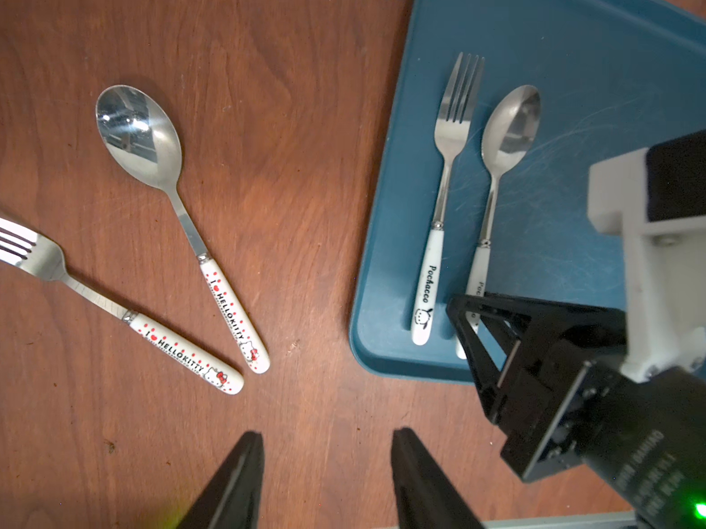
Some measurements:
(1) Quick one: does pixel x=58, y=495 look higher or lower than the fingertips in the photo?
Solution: lower
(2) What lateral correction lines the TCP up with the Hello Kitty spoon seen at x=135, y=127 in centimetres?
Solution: left 9.9
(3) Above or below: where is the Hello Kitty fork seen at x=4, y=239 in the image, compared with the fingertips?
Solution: above
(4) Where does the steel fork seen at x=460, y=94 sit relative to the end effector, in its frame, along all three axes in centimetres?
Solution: right 8.3, up 9.2, forward 15.5
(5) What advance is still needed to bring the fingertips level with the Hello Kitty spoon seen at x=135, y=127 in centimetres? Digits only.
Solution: 10.2
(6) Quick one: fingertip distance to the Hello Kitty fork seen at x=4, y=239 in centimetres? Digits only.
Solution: 20.7
